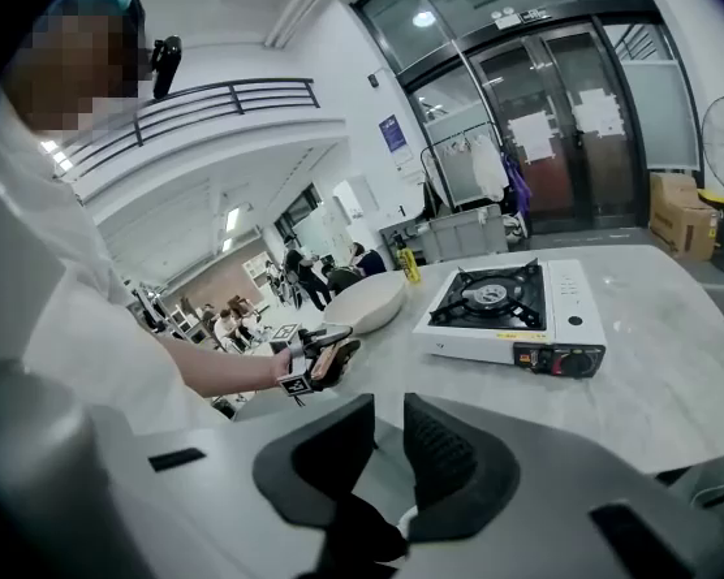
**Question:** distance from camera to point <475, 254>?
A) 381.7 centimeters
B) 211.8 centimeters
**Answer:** B

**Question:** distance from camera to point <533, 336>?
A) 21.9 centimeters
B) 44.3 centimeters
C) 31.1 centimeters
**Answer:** A

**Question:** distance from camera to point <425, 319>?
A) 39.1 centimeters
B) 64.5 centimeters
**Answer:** A

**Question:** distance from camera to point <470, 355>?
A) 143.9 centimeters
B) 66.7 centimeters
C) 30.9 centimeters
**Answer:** C

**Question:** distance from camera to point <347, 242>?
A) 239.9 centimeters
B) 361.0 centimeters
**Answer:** B

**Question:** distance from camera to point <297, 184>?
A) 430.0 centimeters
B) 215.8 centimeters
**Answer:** A

